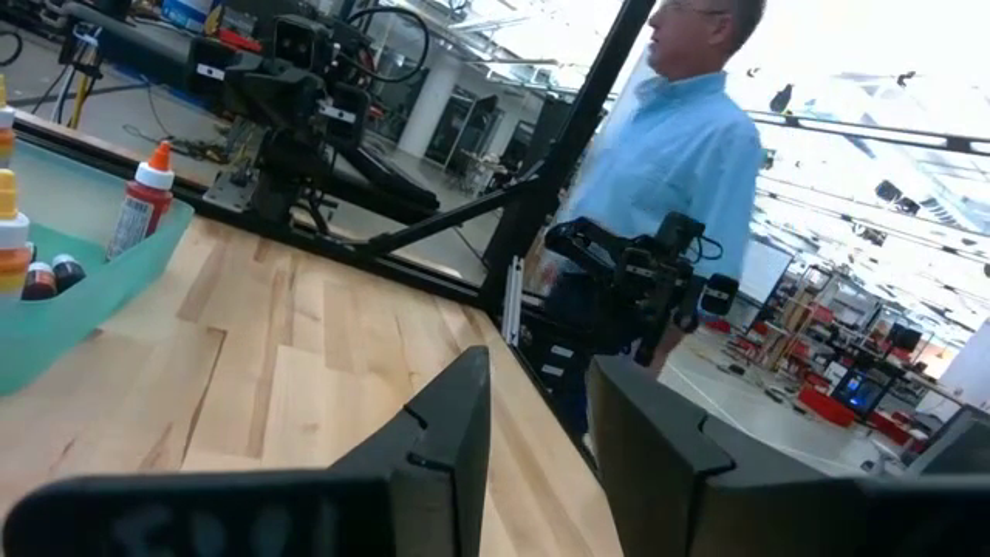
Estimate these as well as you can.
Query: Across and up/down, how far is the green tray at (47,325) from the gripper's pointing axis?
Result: 249 millimeters to the left; 54 millimeters down
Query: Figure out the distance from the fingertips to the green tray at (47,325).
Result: 291 millimeters
